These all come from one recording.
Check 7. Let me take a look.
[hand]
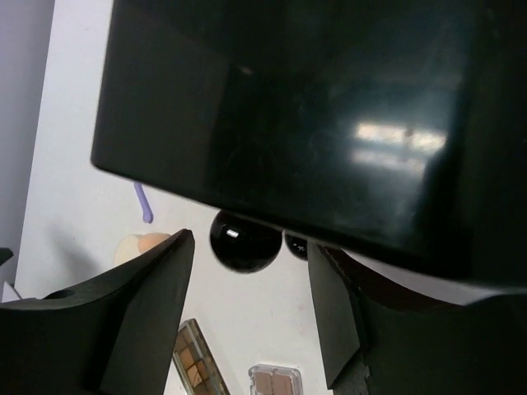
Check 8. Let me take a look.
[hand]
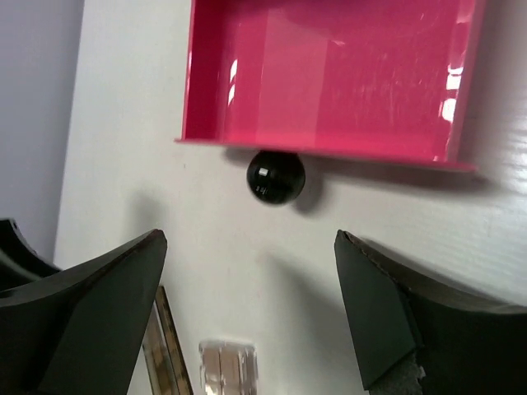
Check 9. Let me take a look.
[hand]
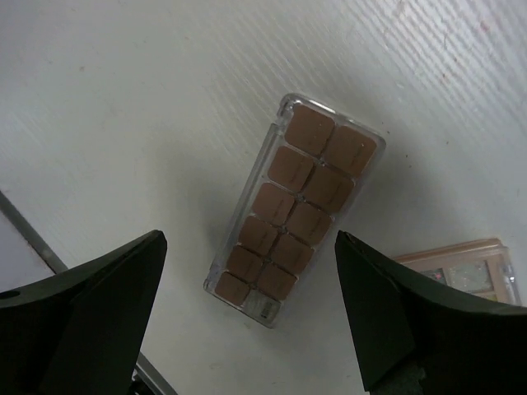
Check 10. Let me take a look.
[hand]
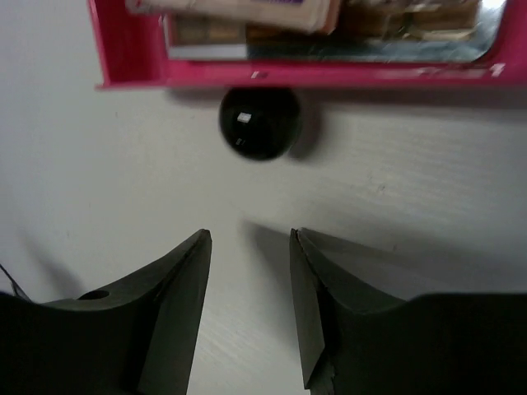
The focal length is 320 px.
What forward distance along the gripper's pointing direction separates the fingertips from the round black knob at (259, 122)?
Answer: 0.005 meters.
